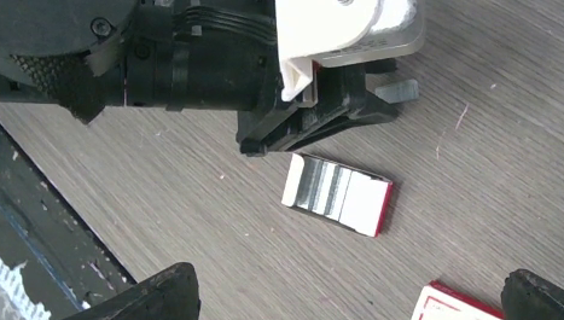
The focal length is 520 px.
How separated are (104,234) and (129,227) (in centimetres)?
3.4

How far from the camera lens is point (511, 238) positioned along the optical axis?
28.3cm

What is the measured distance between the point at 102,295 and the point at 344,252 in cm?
25.2

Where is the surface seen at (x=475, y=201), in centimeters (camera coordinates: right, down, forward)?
(11.5, 2.4, 29.8)

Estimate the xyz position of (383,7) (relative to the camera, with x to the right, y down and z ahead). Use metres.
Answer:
(0.031, -0.046, 0.162)

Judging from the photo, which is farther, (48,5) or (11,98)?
(11,98)

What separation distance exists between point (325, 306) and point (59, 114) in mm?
329

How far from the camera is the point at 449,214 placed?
12.04 inches

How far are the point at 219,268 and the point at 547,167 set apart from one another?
0.823 ft

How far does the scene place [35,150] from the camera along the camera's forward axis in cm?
55.2

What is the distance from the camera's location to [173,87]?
0.755 ft

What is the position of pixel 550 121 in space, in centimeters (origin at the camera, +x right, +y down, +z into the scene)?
(14.9, -2.2, 27.6)

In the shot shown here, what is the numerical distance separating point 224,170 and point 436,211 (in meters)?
0.172

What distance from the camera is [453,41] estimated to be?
0.313m

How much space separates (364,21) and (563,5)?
0.179m

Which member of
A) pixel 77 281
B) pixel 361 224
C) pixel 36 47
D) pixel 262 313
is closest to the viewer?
pixel 36 47

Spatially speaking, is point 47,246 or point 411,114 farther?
point 47,246

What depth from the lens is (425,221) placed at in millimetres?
314

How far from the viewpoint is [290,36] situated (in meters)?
0.172

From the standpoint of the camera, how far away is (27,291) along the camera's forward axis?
545mm

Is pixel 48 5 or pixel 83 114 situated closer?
pixel 48 5

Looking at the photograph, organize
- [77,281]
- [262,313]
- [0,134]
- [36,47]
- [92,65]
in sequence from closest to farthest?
[36,47], [92,65], [262,313], [77,281], [0,134]

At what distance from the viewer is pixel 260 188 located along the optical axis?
0.391 meters
